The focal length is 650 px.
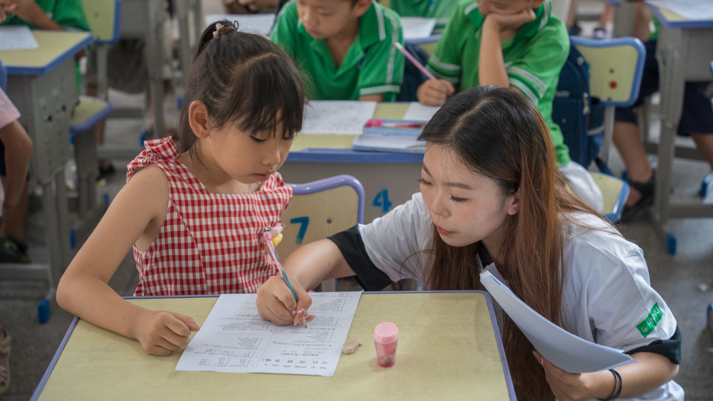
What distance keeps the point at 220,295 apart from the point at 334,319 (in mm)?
223

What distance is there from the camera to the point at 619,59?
2.22 m

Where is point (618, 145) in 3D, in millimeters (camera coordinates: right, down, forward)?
(1237, -261, 3096)

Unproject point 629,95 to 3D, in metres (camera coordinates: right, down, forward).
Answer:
(0.94, -0.36, 2.26)

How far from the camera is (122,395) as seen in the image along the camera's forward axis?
880 millimetres

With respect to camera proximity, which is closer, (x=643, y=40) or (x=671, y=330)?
(x=671, y=330)

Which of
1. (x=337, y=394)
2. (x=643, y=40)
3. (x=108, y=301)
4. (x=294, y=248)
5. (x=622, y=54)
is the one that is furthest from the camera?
(x=643, y=40)

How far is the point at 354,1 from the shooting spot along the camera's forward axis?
7.19 feet

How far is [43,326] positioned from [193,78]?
146 centimetres

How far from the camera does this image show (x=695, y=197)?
10.2 feet

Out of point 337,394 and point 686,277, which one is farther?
point 686,277

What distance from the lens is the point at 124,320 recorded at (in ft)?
3.33

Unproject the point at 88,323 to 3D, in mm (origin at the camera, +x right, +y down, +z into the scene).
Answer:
(-433, 199, 1059)

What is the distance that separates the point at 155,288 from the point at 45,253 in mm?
1677

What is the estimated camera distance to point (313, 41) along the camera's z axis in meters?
2.32

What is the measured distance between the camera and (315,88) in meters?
2.41

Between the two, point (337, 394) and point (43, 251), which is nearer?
point (337, 394)

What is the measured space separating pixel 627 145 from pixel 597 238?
218 cm

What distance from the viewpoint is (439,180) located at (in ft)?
3.58

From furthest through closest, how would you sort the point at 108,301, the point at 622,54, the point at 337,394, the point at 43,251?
1. the point at 43,251
2. the point at 622,54
3. the point at 108,301
4. the point at 337,394

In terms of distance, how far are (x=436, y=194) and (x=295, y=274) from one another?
0.32m

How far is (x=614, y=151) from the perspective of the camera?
3674mm

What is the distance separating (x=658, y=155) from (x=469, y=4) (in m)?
1.19
